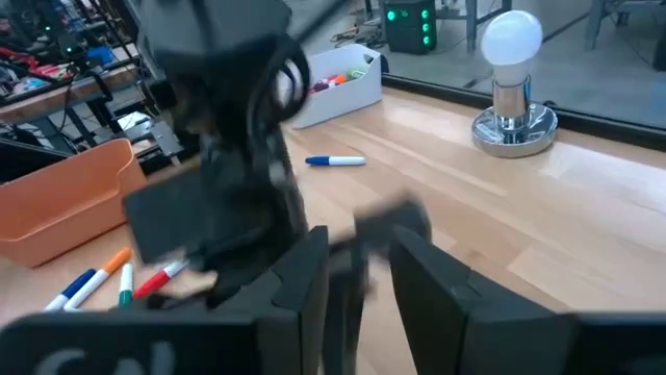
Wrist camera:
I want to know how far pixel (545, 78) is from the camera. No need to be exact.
Roughly 2.39 m from the viewpoint.
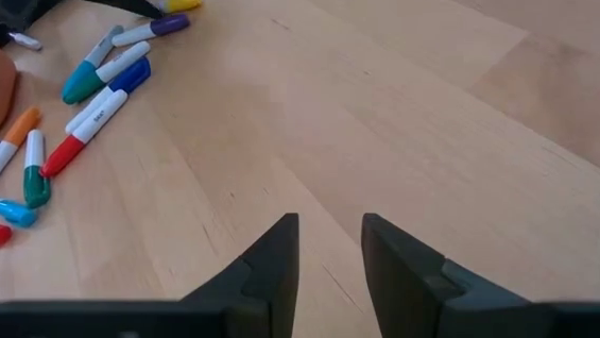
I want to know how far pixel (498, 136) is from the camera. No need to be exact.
Roughly 0.16 m from the viewpoint.
